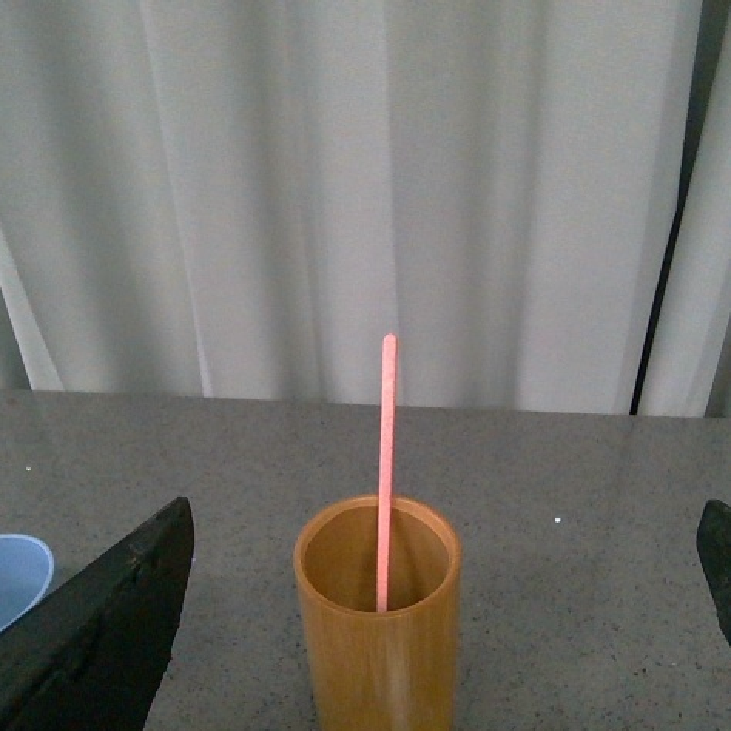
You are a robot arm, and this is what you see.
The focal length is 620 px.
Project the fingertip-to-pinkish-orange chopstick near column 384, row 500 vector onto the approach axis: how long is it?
0.169 m
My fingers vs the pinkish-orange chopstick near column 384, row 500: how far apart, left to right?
left 0.008 m
